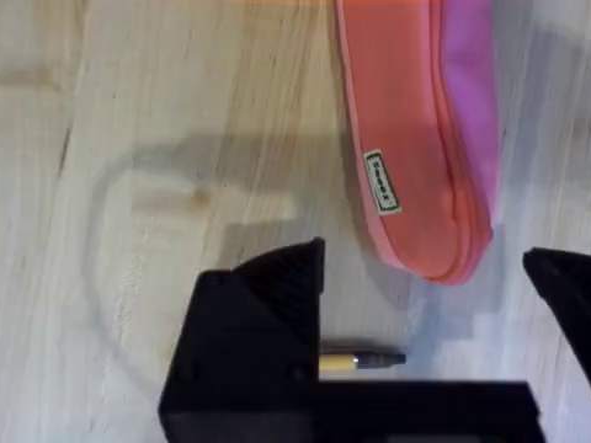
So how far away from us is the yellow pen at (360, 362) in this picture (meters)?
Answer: 0.283 m
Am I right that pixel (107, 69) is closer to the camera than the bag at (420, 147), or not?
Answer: no
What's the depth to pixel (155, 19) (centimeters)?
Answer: 28.4 cm
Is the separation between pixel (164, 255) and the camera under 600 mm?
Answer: yes
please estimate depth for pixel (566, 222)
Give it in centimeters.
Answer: 29.7 cm
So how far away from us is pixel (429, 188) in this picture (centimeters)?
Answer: 20.7 cm
